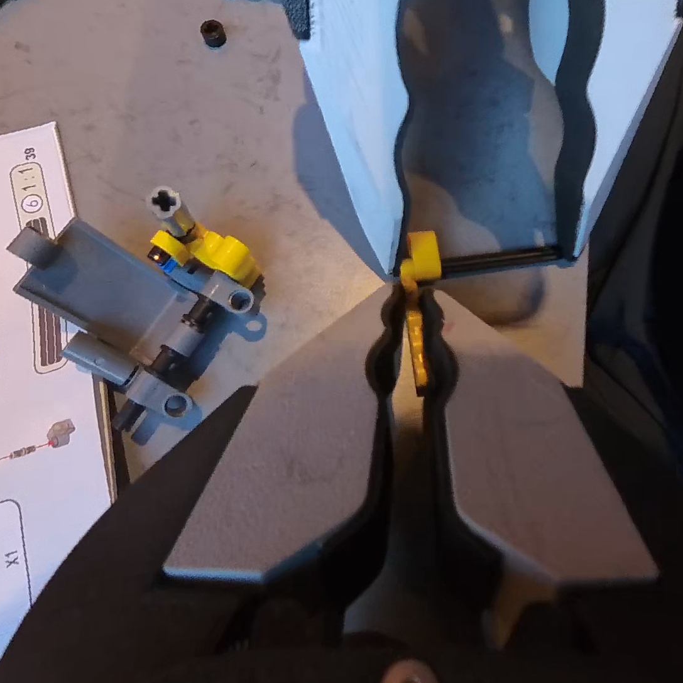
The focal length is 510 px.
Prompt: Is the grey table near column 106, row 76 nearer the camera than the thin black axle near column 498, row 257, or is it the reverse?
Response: The thin black axle

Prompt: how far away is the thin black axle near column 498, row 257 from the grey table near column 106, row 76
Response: 141 mm

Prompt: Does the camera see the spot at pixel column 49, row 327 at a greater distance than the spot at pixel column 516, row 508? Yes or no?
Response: Yes

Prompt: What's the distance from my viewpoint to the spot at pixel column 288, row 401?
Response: 95 mm

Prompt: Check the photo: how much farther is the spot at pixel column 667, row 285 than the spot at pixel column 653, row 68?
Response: 137 mm

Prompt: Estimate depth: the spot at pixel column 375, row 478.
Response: 77 mm

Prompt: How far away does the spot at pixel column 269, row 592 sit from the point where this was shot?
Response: 65 mm

